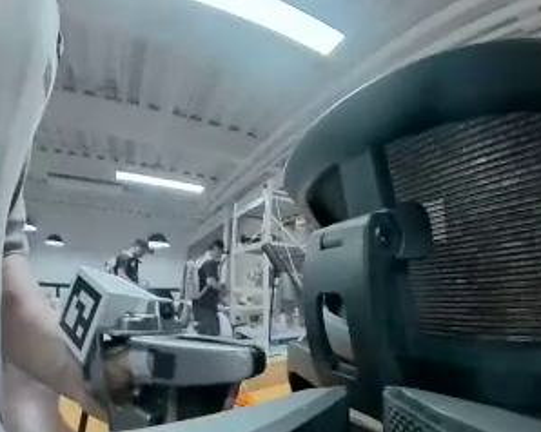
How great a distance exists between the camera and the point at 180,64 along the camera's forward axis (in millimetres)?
2437

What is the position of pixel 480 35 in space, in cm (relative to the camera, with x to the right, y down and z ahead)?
(117.5, -119.8, 124.1)

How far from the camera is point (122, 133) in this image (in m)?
3.130

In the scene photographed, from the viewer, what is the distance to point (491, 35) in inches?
47.42

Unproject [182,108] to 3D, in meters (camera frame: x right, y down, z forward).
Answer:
(-1.000, -1.182, 3.115)

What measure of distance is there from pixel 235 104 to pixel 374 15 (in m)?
1.697

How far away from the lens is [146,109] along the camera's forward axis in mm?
3163

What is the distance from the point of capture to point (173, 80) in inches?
104.96

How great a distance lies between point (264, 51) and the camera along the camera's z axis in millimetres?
2198

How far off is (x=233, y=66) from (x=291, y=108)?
774 mm

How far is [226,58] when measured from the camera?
2.328m

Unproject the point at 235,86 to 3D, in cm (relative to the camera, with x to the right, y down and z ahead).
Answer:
(-38.2, -124.6, 268.9)

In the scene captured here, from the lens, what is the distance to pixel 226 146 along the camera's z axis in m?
3.543

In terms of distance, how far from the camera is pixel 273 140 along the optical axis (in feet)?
9.315

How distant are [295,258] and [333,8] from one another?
1.719 meters

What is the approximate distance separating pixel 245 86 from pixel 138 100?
122.3 cm
